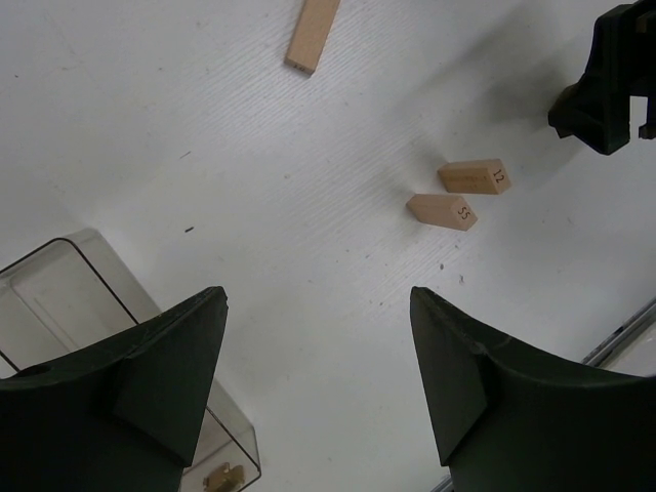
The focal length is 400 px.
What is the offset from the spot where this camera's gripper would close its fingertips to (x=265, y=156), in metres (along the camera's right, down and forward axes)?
(-0.048, -0.095, 0.183)

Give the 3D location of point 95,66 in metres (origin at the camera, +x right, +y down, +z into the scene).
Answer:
(-0.172, -0.136, 0.290)

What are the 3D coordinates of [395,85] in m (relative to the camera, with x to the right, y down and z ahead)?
(0.056, -0.146, 0.351)

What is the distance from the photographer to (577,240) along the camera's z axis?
0.430 meters

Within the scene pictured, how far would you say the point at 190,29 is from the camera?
11.89 inches

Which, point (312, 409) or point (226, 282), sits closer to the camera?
point (226, 282)

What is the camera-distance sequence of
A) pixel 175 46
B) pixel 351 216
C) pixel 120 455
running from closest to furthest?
pixel 120 455
pixel 175 46
pixel 351 216

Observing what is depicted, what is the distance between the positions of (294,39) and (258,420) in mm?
328

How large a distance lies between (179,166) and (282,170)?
0.082 m

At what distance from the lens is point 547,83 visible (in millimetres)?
390

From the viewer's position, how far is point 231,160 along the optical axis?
0.325 meters

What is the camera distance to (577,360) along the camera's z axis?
45.7 cm

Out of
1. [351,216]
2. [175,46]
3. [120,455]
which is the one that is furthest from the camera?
[351,216]

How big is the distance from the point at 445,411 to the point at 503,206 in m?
0.340

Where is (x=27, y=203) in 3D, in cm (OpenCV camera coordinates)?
(-22.4, -3.6, 29.2)

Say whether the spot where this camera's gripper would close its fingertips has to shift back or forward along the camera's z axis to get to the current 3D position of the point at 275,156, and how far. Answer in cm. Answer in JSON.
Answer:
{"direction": "forward", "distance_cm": 18.5}

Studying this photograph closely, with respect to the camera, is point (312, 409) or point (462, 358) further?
point (312, 409)

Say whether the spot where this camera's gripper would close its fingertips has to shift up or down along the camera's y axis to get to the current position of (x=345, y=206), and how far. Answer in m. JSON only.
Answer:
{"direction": "up", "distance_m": 0.056}

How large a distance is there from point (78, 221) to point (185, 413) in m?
0.256

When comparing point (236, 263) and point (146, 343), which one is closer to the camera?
point (146, 343)

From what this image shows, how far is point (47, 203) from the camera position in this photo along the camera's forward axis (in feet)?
0.971

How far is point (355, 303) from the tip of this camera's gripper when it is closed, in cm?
22.9

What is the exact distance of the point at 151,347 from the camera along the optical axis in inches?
3.54

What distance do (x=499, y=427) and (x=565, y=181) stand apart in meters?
0.417

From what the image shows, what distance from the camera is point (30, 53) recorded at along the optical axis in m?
0.279

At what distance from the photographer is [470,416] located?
0.084m

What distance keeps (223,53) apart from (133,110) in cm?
8.2
